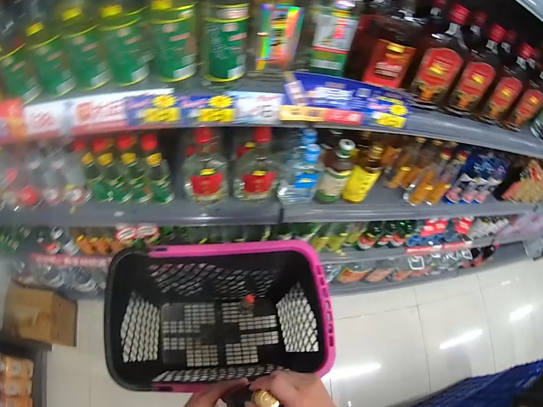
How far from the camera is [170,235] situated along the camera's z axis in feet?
3.107

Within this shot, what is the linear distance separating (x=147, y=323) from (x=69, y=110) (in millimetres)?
737

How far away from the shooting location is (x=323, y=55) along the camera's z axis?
0.442 m

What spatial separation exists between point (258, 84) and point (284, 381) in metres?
0.449

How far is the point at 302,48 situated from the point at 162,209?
50.1 cm

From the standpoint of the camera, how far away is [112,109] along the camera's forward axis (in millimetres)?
403

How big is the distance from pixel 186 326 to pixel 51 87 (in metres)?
0.929

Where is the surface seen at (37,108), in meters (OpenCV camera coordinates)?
(-0.387, -0.161, 0.363)

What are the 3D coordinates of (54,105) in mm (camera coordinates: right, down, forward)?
(-353, -162, 372)

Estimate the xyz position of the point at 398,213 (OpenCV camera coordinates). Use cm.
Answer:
(38.5, 2.9, 84.2)

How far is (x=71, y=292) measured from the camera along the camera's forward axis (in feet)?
3.442

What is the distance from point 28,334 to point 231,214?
1.040 meters

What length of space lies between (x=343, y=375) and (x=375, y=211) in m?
1.014

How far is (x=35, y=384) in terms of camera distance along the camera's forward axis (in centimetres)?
83.5

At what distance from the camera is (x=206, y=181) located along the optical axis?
639 mm

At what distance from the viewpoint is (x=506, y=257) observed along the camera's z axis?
1448 millimetres

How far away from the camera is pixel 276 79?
490mm

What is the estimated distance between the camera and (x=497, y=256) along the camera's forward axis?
4.827 feet
